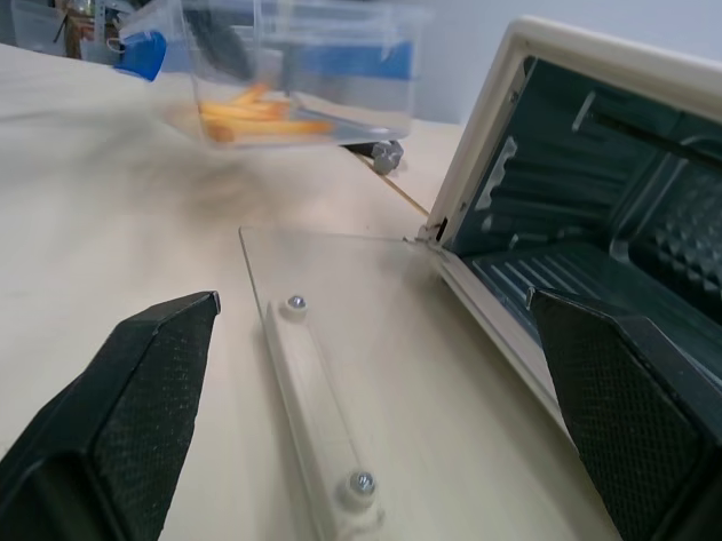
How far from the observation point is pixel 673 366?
0.209ft

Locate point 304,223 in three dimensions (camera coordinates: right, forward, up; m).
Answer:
(-0.046, 0.372, 0.039)

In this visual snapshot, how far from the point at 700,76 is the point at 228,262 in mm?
265

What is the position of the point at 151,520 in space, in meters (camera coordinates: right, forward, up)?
(-0.031, 0.067, -0.038)

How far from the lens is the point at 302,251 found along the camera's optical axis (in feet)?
1.098

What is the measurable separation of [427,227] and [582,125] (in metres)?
0.127

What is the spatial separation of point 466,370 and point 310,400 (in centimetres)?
10.3

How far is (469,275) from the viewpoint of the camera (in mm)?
314

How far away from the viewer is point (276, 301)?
0.258 metres

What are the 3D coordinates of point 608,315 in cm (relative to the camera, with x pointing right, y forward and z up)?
(4.1, 7.5, -0.7)

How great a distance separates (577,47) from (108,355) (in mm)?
250

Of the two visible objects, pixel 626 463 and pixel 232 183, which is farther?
pixel 232 183

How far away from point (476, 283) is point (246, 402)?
173 millimetres

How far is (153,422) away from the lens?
0.223ft

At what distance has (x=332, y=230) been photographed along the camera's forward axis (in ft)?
1.225

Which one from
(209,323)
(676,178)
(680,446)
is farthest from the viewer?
(676,178)

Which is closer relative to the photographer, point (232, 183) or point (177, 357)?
point (177, 357)

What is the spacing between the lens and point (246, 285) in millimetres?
284

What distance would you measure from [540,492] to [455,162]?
20.0 cm

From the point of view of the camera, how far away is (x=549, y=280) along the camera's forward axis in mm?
339

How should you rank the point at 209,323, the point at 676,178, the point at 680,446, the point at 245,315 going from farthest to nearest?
the point at 676,178 → the point at 245,315 → the point at 209,323 → the point at 680,446

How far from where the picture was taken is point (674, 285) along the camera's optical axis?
0.389m

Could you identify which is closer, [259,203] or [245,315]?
[245,315]
